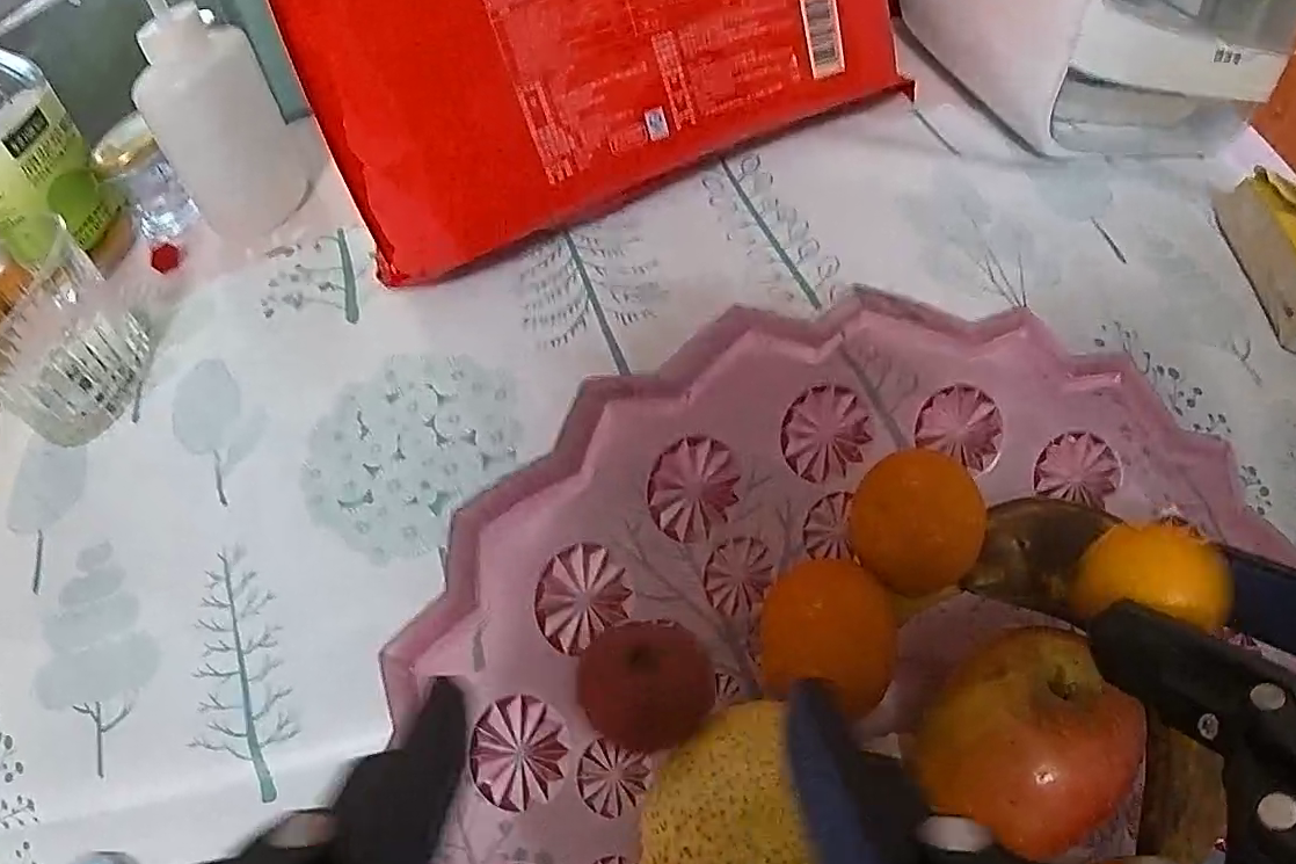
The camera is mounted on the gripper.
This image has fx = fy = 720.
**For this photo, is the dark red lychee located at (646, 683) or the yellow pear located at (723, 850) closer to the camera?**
yellow pear

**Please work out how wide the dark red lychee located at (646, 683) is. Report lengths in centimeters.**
3.6

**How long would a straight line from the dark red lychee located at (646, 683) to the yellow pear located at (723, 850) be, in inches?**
2.0

